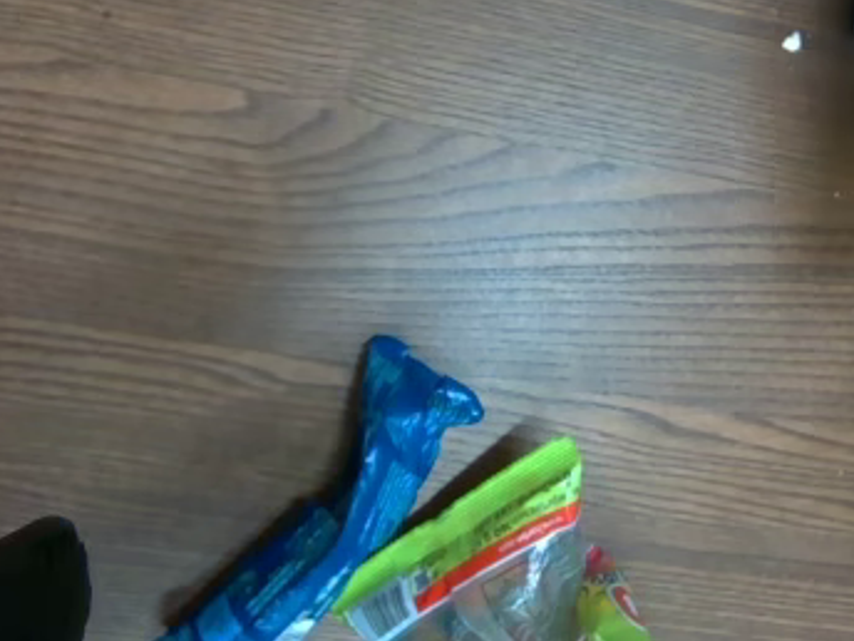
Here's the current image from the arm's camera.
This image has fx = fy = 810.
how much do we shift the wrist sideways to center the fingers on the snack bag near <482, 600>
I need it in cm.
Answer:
0.9 to the left
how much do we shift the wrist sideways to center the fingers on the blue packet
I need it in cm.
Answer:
11.2 to the left
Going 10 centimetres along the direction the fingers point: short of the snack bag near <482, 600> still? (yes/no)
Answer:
Yes
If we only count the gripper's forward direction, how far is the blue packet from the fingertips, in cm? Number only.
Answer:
16.9
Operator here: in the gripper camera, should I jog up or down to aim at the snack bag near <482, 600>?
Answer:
down
